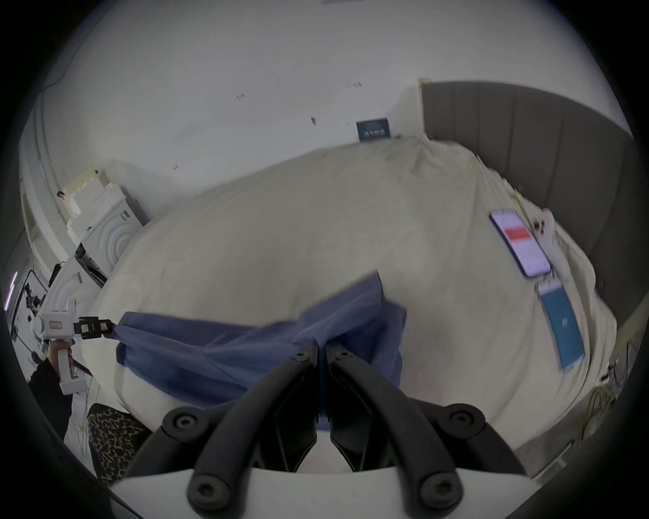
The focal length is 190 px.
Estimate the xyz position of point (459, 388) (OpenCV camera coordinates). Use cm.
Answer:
(15.4, 14.6, 15.0)

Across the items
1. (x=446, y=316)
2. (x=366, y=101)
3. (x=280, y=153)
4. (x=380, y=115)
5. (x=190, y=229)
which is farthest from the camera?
(x=280, y=153)

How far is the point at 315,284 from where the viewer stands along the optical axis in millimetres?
308

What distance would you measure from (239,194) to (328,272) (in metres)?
0.61

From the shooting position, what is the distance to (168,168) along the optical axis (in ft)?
3.16

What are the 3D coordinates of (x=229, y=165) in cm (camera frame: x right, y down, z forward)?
(-59.4, -59.2, 101.2)

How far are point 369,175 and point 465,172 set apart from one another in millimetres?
288

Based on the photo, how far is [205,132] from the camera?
84.4cm

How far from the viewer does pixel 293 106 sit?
79.7cm

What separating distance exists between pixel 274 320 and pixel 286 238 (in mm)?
192

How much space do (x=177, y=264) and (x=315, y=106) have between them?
97.2cm

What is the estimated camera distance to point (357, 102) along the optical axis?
781 mm

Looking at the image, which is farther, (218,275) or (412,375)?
(218,275)

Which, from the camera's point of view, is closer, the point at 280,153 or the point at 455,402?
the point at 455,402

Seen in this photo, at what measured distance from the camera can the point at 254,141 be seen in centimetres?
92.2

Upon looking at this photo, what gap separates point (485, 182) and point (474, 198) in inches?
3.60

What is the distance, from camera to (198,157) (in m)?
0.95

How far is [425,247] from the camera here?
29.5 centimetres

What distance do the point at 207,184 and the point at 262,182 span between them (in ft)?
2.19

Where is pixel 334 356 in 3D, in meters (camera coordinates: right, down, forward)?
(0.004, 0.046, 0.084)

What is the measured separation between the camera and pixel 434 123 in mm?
638

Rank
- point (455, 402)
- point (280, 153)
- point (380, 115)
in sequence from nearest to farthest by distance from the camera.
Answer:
point (455, 402), point (380, 115), point (280, 153)

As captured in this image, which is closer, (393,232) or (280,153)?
(393,232)
